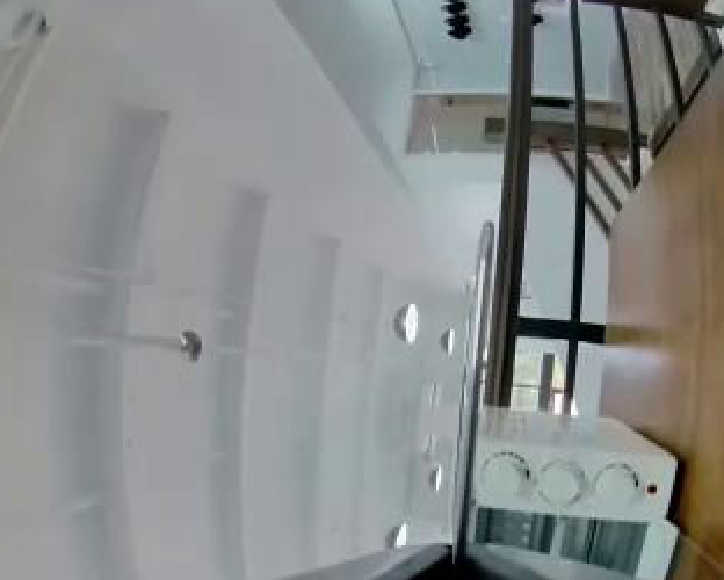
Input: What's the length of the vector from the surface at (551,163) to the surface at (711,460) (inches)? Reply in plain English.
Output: Close to 109.3 inches.
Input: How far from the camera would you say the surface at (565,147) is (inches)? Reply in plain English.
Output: Looks like 93.2 inches.
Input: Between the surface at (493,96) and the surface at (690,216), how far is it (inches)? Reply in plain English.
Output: That's roughly 171.1 inches.
